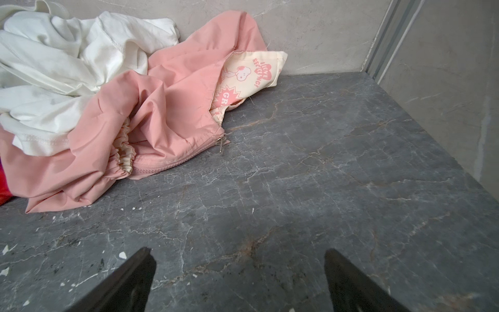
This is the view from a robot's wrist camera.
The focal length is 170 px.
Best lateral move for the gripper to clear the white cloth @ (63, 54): right.
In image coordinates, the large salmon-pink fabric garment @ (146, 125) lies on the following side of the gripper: left.
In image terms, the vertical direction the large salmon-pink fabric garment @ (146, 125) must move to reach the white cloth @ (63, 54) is up.
